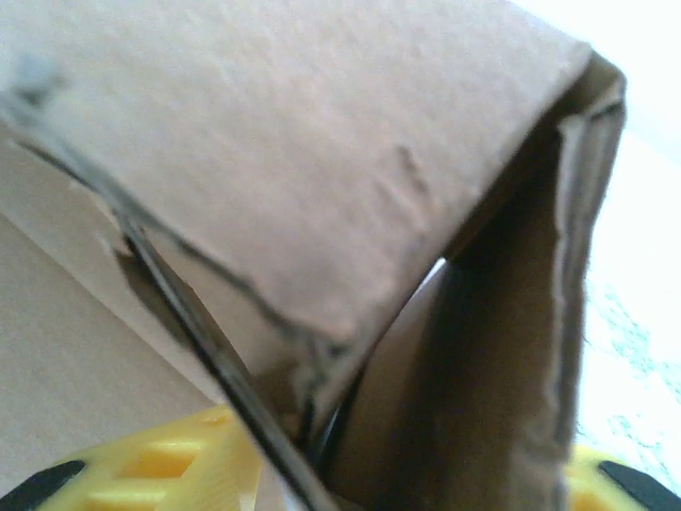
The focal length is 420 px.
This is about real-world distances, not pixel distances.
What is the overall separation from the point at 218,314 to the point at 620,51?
331 millimetres

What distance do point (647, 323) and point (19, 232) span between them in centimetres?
32.2

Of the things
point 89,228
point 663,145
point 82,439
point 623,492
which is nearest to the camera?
point 623,492

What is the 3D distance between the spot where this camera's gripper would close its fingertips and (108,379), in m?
0.120

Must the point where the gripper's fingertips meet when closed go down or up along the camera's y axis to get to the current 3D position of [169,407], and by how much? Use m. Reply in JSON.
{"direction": "down", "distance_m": 0.023}

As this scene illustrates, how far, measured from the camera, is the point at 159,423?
0.534 feet

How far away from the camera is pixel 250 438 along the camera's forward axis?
82mm

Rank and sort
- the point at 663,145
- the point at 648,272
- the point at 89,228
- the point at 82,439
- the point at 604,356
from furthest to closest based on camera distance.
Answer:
the point at 663,145 → the point at 648,272 → the point at 604,356 → the point at 89,228 → the point at 82,439

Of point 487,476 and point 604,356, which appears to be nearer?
point 487,476

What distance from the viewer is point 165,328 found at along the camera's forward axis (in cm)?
18.0

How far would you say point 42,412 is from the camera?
0.157m

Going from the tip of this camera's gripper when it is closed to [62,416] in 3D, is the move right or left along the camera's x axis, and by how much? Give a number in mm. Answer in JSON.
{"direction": "left", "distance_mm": 106}

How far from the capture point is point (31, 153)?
197 mm

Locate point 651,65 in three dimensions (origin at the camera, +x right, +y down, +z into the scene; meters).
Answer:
(0.218, -0.136, 0.291)

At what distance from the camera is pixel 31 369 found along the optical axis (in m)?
0.163

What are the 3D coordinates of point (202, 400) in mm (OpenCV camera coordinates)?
(-56, 58, 170)

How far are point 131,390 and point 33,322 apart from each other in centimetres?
5.1

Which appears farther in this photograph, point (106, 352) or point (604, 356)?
point (604, 356)

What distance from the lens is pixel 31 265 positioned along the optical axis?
0.596ft

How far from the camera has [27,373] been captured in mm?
162

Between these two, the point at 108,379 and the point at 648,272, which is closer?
the point at 108,379

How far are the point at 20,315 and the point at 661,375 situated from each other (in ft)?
1.002

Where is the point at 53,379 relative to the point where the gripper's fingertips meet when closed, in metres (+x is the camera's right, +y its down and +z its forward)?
(-0.113, 0.011, 0.070)

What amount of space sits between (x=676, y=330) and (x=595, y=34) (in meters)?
0.218

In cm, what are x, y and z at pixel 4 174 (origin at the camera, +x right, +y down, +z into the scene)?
(-16.1, -4.1, 19.9)

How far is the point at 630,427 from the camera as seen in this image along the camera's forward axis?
0.199 meters
